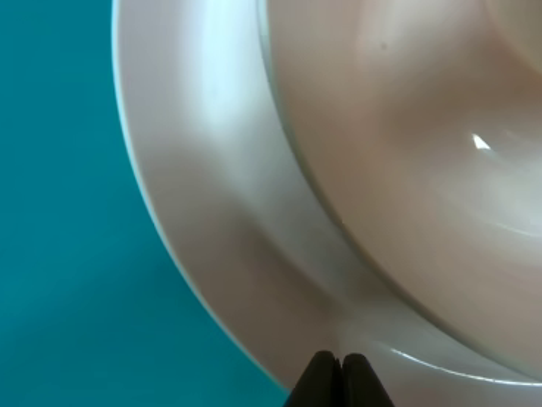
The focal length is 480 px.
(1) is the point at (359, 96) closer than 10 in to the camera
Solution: yes
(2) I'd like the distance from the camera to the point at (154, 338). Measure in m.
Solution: roughly 0.131 m
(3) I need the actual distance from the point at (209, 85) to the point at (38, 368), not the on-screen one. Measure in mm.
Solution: roughly 91 mm
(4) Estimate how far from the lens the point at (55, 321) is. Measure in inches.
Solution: roughly 5.4 in
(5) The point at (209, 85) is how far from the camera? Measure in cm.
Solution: roughly 11.1 cm
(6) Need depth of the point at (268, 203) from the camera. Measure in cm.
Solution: roughly 11.0 cm
